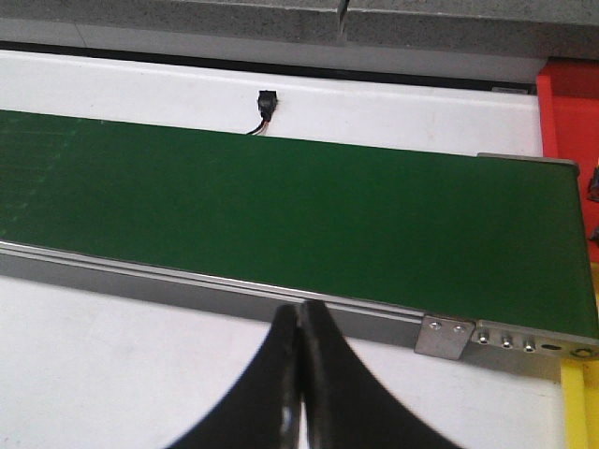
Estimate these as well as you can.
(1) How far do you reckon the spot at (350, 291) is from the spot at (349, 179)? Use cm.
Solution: 10.4cm.
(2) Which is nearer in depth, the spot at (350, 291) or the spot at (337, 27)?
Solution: The spot at (350, 291).
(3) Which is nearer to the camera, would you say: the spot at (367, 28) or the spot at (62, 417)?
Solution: The spot at (62, 417).
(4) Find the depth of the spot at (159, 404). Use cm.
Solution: 36.2cm.
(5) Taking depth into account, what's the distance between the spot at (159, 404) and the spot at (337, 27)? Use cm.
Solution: 40.8cm.
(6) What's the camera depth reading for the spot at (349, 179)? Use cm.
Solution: 38.7cm.
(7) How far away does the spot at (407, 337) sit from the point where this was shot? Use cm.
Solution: 35.1cm.
